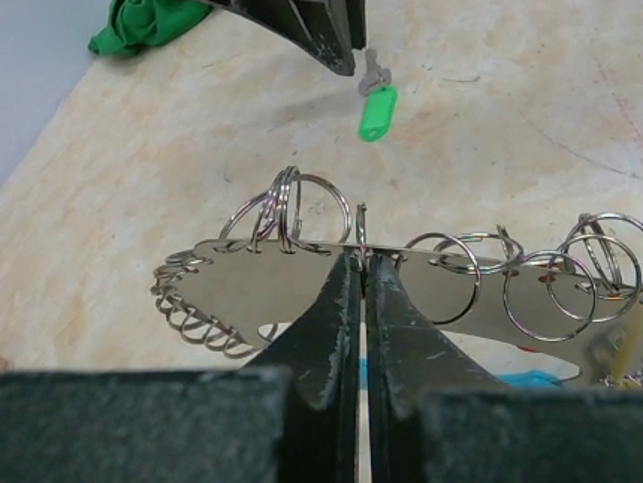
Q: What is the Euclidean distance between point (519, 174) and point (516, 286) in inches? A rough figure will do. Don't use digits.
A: six inches
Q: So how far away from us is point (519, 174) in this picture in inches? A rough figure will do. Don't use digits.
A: twelve inches
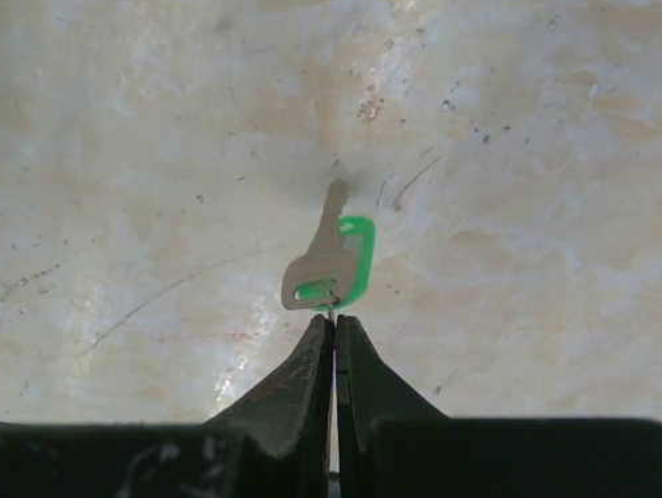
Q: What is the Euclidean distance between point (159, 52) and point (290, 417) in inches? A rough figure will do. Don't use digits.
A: five inches
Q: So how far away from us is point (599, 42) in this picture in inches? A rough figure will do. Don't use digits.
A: seven inches
